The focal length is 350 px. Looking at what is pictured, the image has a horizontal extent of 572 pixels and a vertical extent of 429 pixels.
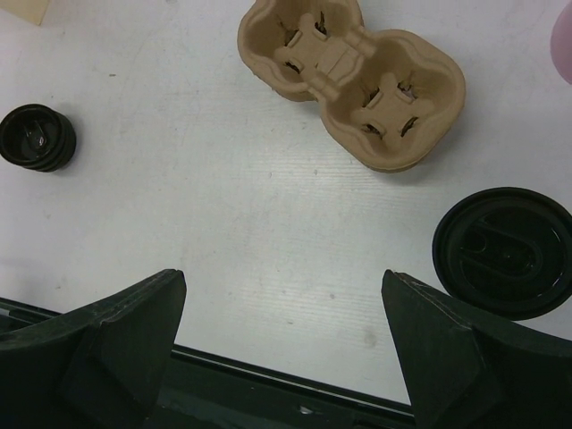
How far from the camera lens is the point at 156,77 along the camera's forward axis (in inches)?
17.86

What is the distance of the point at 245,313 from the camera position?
406 mm

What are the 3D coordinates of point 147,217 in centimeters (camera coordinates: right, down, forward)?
(-17.7, 0.6, 45.6)

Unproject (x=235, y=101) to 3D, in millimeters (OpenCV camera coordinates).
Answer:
(-57, -131, 413)

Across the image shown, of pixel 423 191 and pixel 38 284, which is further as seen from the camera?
pixel 38 284

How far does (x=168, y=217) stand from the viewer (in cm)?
44.5

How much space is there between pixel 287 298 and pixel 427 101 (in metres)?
0.243

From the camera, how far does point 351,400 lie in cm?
36.2

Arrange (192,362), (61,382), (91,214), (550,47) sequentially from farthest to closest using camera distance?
(91,214)
(192,362)
(550,47)
(61,382)

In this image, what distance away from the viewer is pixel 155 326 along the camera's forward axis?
0.112 meters

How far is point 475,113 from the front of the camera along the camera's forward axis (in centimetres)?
32.4

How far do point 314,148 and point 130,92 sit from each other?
27.2cm

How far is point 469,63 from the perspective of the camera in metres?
0.325

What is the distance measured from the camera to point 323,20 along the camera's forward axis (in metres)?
0.338

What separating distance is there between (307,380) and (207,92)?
13.83 inches

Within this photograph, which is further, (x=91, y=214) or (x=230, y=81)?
(x=91, y=214)

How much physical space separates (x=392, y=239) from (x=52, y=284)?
492mm
